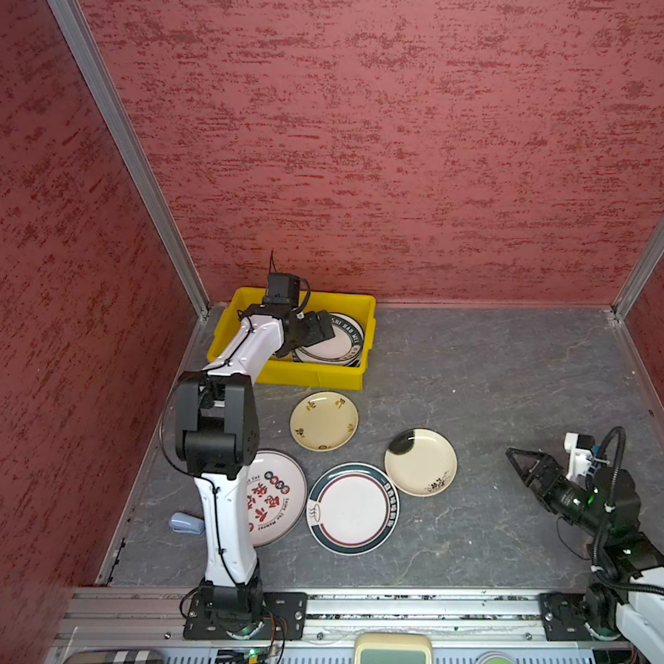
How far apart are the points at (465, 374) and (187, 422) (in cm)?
69.4
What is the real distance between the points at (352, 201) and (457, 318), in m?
0.432
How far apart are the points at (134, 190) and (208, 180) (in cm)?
15.8
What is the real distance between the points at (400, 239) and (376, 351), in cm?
29.4
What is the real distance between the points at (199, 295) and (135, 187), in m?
0.334
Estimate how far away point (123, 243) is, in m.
0.918
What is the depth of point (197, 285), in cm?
121.4
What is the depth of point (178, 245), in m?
1.102
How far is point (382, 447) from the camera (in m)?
0.966
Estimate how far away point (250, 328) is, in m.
0.691
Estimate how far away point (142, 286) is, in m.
0.984
